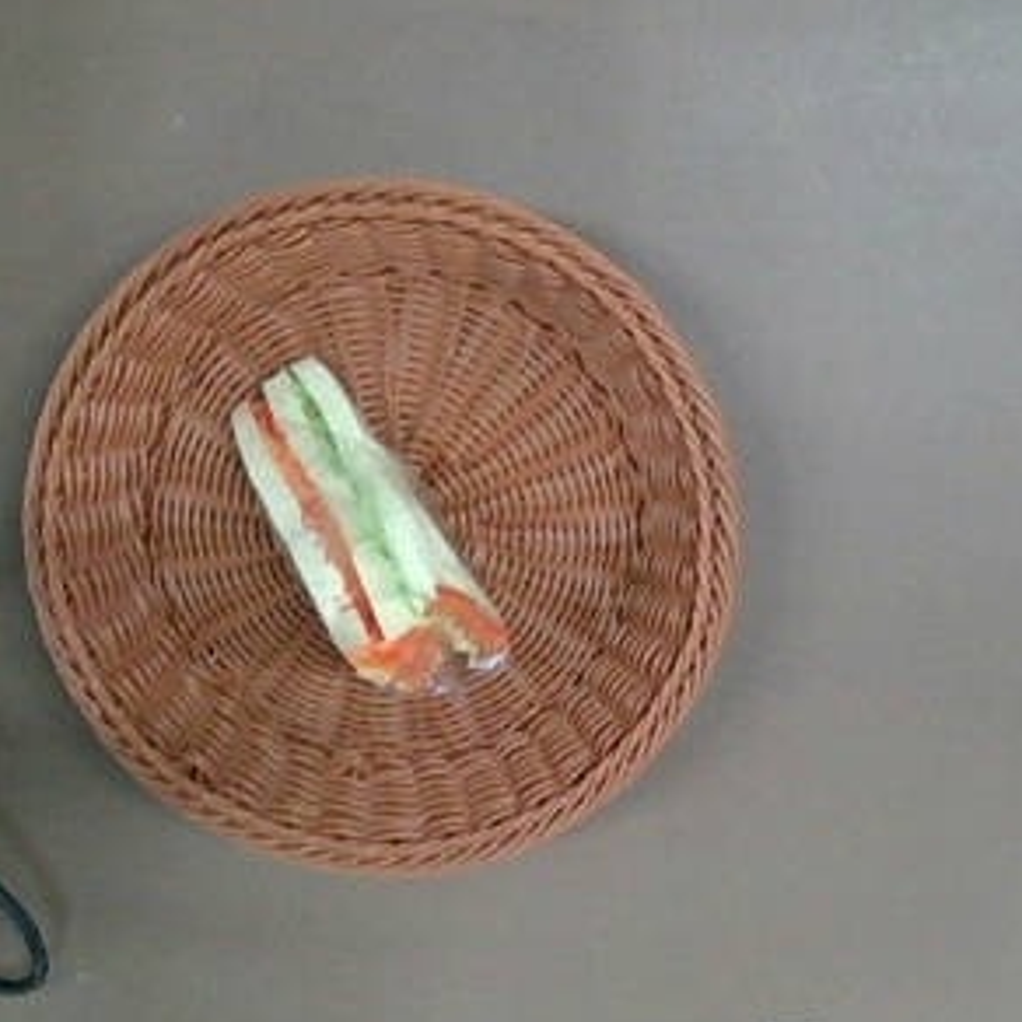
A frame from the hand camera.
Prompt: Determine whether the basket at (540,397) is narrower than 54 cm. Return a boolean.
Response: true

